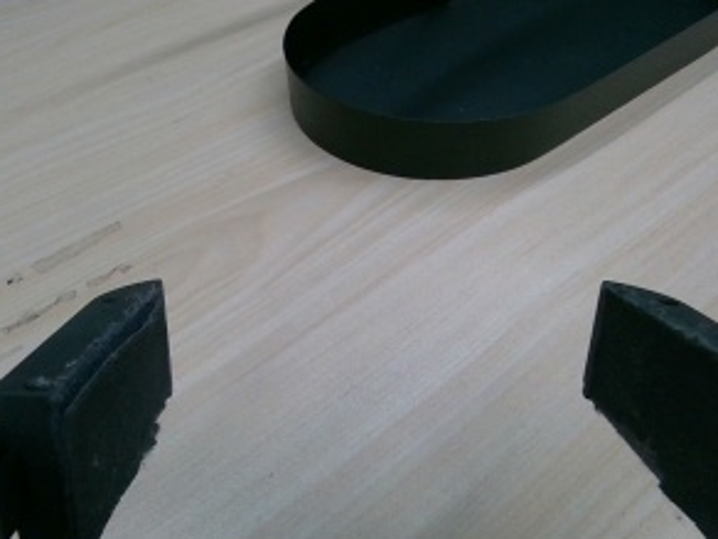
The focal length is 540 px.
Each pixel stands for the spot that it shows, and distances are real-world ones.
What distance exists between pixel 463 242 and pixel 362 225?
0.043 metres

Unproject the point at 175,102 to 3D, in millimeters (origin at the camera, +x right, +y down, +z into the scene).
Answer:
(-105, -96, 300)

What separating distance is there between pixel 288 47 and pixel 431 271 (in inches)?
5.87

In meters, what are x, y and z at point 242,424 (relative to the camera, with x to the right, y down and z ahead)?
(-0.039, 0.052, 0.176)

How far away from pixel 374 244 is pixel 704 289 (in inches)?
4.98

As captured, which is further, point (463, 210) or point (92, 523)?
point (463, 210)

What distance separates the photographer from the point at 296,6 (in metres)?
0.372

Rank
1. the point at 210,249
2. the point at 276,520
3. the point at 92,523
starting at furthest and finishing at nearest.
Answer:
the point at 210,249 > the point at 276,520 > the point at 92,523

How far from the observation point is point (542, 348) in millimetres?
192

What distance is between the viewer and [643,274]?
21.3 centimetres

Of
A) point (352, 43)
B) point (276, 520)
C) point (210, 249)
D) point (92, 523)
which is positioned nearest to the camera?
point (92, 523)

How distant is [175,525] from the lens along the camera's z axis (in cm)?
15.5

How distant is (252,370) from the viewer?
0.189 meters

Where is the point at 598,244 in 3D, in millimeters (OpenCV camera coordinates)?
(98, -10, 223)

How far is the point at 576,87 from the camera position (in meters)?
0.291

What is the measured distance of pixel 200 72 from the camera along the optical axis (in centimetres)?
32.0

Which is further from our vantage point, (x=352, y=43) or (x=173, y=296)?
(x=352, y=43)

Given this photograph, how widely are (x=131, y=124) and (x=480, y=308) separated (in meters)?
0.213

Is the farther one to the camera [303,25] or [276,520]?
[303,25]

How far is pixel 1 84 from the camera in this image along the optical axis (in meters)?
0.320

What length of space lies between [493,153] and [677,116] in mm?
109

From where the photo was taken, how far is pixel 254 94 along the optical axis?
0.993ft

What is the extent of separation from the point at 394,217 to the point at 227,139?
104 mm
